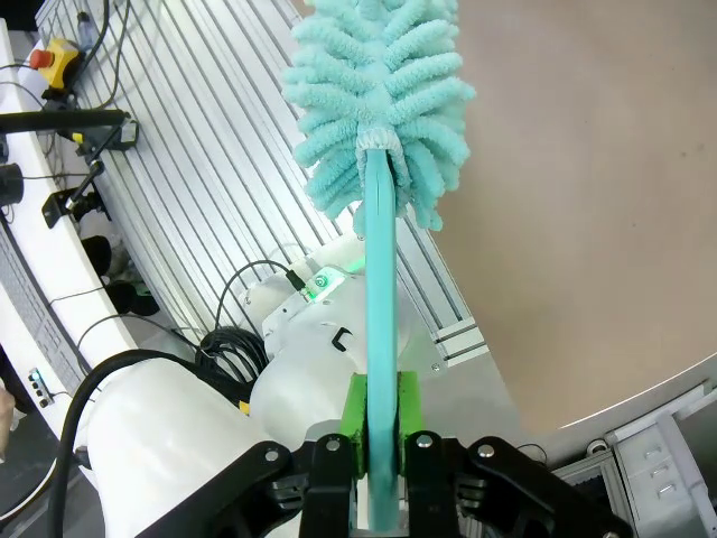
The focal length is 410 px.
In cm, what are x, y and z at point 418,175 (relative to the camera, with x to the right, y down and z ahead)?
(2.1, -3.5, 13.2)

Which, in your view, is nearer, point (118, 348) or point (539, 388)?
point (539, 388)

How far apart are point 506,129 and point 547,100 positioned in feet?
0.154

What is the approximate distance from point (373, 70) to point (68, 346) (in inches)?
31.28

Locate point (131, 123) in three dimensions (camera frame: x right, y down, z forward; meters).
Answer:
(-0.366, -0.250, 0.553)

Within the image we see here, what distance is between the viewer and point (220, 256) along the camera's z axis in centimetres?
60.4

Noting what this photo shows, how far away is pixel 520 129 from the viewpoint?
318 millimetres

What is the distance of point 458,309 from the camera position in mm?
527

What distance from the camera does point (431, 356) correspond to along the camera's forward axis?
556mm

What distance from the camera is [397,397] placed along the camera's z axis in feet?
0.393

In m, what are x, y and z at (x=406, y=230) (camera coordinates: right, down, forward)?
(0.063, -0.061, 0.513)

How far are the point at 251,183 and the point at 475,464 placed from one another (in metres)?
0.527

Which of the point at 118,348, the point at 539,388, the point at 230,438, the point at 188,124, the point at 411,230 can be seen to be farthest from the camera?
the point at 118,348

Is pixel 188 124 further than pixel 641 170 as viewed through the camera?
Yes

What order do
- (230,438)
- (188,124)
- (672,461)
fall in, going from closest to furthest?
1. (230,438)
2. (188,124)
3. (672,461)

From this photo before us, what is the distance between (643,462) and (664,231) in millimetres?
1305

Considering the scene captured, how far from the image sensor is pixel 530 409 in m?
0.397

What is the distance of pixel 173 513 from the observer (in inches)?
3.02

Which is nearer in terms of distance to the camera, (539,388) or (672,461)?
(539,388)

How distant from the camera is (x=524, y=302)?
36.4 centimetres

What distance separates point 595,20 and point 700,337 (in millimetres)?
338

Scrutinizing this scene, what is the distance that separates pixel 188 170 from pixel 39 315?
0.459 metres

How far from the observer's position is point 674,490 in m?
0.894
